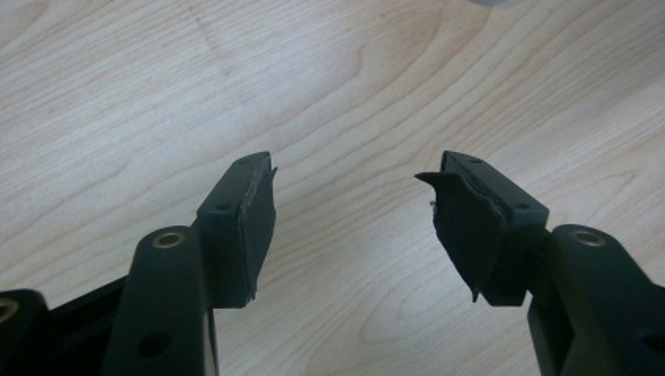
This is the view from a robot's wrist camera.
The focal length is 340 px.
Operator: What depth does the camera see the surface at (x=91, y=242) at? A rough figure will do.
Robot: Depth: 158 mm.
Operator: Where along the depth axis is the surface at (x=265, y=317), counting from the camera? A rough figure will do.
Robot: About 160 mm from the camera.
Operator: Camera distance of the surface at (x=55, y=227)? A rough figure will do.
Robot: I'd say 157 mm.
Operator: State how much farther from the camera the surface at (x=366, y=221) is than the surface at (x=510, y=295). A rough figure will do.
Robot: About 87 mm.
